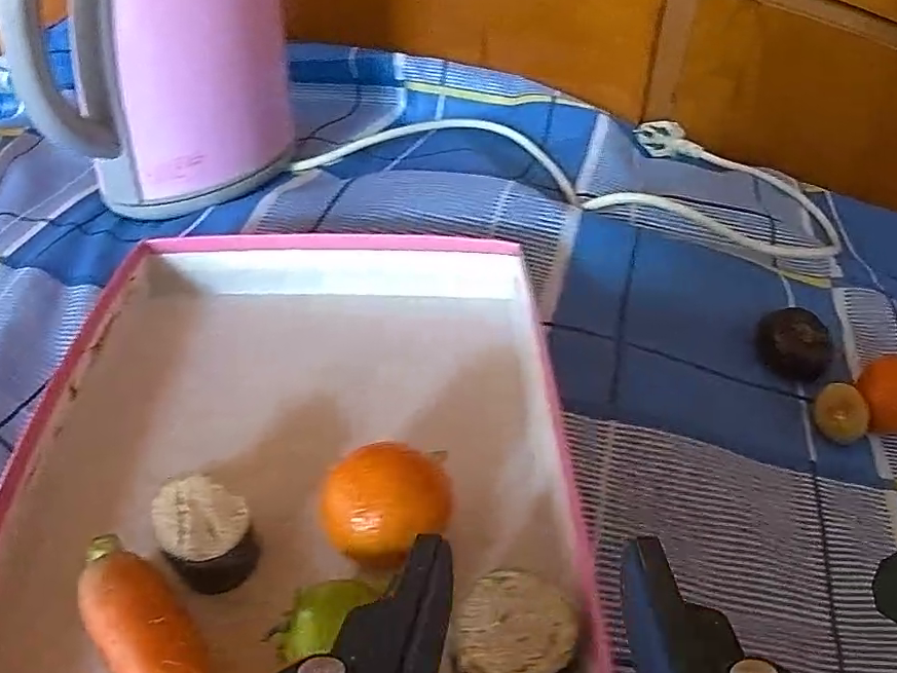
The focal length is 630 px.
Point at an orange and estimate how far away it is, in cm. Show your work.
Pixel: (386, 493)
Endpoints: (332, 544), (434, 459)
Apparent span = sqrt((434 - 332)^2 + (544 - 459)^2) = 133 px
Real span: about 3.9 cm
Distance from the camera = focal length * real span / apparent span = 630 * 3.9 / 133 = 18.5 cm
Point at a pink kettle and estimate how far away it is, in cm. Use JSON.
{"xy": [181, 122], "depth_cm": 30.0}
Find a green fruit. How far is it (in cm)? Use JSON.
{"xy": [307, 632], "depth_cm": 14.5}
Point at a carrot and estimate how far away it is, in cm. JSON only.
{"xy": [136, 623], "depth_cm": 13.6}
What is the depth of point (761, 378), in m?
0.298
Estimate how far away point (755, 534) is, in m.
0.226
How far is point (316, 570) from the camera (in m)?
0.187
